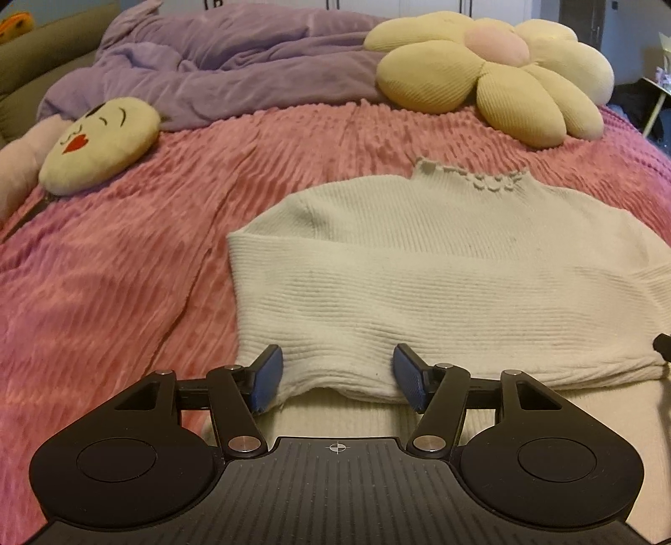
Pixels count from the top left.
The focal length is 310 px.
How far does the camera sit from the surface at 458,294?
7 inches
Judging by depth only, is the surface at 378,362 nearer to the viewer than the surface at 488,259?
yep
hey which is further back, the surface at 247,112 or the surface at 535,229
the surface at 247,112
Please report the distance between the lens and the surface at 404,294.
7 inches
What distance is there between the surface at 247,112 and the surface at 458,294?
19 inches
